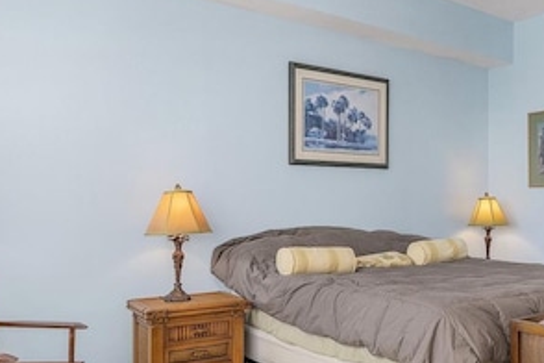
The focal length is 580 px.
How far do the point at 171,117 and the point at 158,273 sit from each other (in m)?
1.01

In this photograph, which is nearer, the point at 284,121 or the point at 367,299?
the point at 367,299

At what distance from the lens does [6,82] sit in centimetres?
359

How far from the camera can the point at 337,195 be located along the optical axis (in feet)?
15.4

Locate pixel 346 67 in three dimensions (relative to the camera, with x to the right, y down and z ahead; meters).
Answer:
(0.63, -0.92, 4.78)

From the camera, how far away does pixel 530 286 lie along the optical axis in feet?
9.35

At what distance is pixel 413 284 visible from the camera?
3103mm

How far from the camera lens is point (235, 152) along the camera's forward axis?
4268 millimetres

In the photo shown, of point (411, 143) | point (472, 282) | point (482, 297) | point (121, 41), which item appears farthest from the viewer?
point (411, 143)

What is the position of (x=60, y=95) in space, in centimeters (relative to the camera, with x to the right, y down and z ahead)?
(-116, -48, 372)

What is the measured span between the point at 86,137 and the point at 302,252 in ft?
4.72

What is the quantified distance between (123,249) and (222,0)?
1.77 meters

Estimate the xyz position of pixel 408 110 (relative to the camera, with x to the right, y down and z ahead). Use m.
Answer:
(1.21, -0.63, 5.07)

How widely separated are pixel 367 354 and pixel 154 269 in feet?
5.60

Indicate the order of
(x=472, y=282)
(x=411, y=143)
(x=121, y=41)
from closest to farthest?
(x=472, y=282), (x=121, y=41), (x=411, y=143)

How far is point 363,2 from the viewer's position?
443 cm

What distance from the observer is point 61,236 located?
368 centimetres

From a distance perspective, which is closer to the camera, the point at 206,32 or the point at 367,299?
the point at 367,299

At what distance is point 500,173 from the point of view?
17.9 feet

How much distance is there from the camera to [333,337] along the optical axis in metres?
2.89

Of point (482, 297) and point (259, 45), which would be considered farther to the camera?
point (259, 45)

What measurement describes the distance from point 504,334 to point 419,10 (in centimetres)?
313

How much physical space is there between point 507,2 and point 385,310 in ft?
11.2
